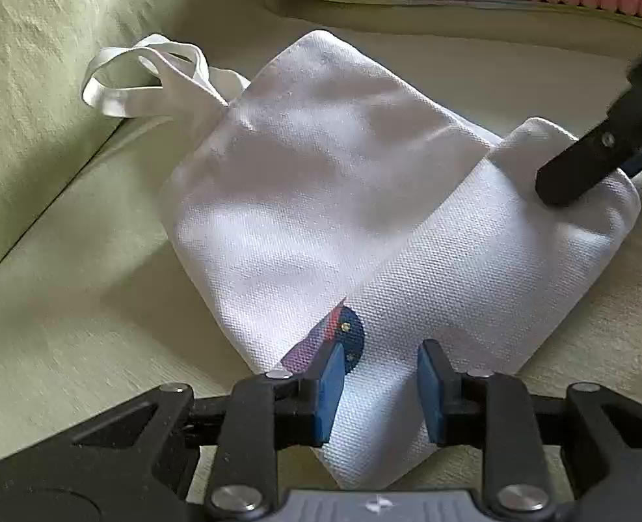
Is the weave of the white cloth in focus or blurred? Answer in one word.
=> Focus
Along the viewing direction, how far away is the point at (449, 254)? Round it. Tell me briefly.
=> It's about 18 cm away.
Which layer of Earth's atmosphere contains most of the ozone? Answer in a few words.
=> The stratosphere
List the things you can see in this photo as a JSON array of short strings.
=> ["white cloth item with a loop", "pale green fabric", "black gripper fingers with blue pads", "black object at the right edge", "pink row of bumps at the top right edge"]
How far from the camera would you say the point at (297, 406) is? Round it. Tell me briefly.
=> The point at (297, 406) sits about 10 cm away.
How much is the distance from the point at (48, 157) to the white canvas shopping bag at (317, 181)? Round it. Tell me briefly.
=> I get 28 cm.
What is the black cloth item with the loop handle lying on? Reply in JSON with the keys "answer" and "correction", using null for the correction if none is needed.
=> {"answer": "a pale green fabric surface", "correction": "The cloth item with the loop is white, not black."}
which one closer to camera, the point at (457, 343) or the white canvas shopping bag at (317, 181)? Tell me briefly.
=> The closer one is the point at (457, 343).
